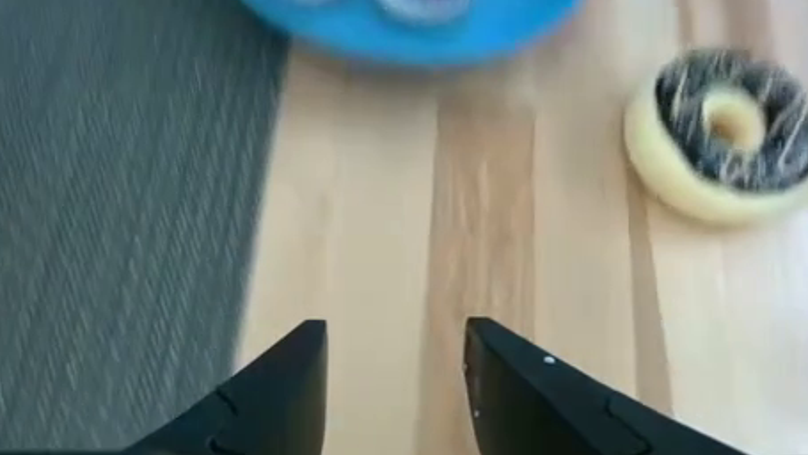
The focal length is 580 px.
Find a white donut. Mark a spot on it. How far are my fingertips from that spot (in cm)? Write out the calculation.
Where the fingertips would meet: pixel (402, 348), depth ≈ 11.0 cm
White donut: pixel (721, 125), depth ≈ 23.6 cm
Forward = object depth - fingertip depth = 23.6 - 11.0 = 12.6 cm
Right of the fingertips ≈ 14.4 cm
Down from the fingertips ≈ -7.0 cm
Straight-line distance = √(forward² + right² + down²) = √(12.6² + 14.4² + (-7.0)²) = 20.4 cm
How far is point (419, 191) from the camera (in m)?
0.24
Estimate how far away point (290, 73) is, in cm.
24.4
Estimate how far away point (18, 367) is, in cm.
19.7
